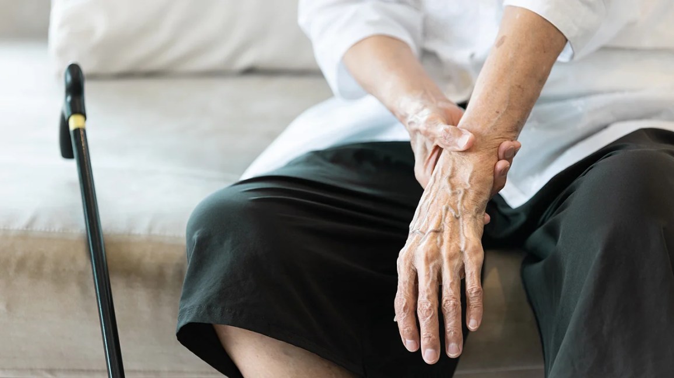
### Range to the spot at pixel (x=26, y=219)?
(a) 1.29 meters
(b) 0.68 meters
(a)

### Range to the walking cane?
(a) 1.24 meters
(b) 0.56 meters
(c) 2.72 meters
(a)

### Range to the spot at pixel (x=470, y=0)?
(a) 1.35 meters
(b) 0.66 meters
(a)

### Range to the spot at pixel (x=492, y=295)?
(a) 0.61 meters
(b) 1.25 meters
(b)

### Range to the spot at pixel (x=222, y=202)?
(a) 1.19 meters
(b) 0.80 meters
(a)

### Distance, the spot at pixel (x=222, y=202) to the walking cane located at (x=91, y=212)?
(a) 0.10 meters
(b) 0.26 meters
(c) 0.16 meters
(c)

